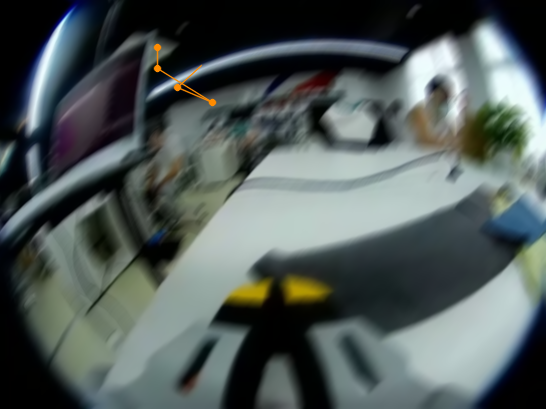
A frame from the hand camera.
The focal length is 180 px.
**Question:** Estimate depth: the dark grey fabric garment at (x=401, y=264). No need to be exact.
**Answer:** 12 cm

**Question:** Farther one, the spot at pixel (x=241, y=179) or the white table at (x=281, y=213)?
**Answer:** The spot at pixel (x=241, y=179)

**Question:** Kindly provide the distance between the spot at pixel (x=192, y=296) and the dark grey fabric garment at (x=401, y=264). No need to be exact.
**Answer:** 17 cm

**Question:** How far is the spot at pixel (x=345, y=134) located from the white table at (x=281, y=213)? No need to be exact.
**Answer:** 80 cm

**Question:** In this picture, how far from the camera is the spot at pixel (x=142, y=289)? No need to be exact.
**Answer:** 86 cm

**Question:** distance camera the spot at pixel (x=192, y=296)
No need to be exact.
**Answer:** 11 cm

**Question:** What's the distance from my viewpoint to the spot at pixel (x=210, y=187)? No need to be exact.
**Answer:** 320 cm

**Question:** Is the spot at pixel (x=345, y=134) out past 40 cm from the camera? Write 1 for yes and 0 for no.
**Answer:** 1

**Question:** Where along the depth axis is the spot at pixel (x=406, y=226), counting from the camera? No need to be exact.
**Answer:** 16 cm

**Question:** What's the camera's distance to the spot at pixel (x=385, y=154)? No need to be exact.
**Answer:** 57 cm

